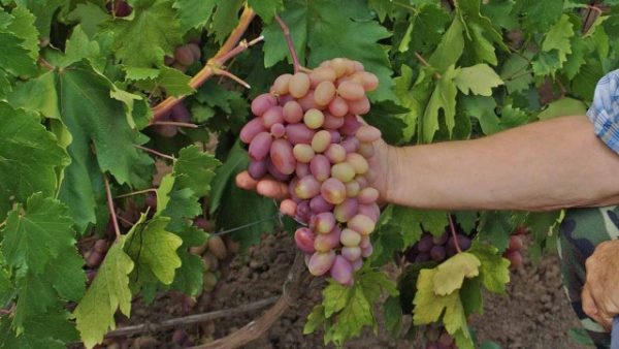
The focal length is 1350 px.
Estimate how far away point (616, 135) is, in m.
1.667
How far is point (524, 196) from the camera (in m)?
1.755
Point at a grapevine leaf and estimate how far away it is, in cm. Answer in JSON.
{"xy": [441, 103], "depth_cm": 177.6}
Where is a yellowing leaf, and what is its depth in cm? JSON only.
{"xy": [477, 80], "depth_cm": 174.6}
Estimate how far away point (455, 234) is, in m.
2.007
